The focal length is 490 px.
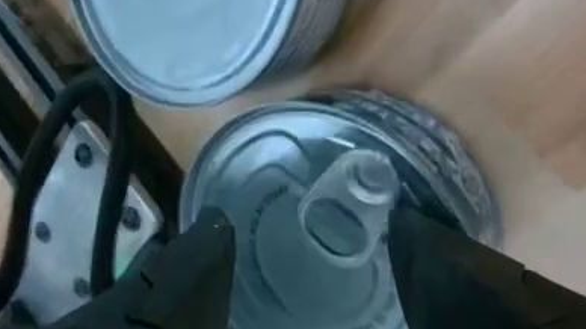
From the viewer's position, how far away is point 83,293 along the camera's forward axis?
0.187 meters

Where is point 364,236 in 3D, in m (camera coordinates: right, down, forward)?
(0.016, 0.016, 0.110)

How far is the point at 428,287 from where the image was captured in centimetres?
8.8

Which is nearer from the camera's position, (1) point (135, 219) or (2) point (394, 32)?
(2) point (394, 32)

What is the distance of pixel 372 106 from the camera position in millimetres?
115

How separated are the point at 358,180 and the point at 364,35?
0.046m

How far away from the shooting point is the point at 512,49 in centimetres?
11.5

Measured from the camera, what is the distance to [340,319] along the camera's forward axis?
11.9cm

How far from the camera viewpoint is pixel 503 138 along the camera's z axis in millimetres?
122

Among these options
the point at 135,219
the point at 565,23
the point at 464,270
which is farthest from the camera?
the point at 135,219

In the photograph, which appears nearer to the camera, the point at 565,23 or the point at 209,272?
the point at 209,272

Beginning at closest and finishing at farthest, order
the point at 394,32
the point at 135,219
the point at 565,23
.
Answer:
the point at 565,23, the point at 394,32, the point at 135,219

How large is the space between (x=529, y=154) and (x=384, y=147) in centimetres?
4.0

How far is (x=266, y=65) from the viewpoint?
11.6 cm

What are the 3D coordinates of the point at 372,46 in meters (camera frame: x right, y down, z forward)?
(0.021, -0.032, 0.132)

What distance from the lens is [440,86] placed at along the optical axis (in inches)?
4.95

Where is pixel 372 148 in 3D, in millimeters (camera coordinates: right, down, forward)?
(17, -3, 106)

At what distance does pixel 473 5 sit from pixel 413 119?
30 mm

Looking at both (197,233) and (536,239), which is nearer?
(197,233)

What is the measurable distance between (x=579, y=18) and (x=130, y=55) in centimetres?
11.2

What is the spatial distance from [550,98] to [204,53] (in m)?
0.083

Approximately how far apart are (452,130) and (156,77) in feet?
0.264

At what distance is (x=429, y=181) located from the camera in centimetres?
10.3
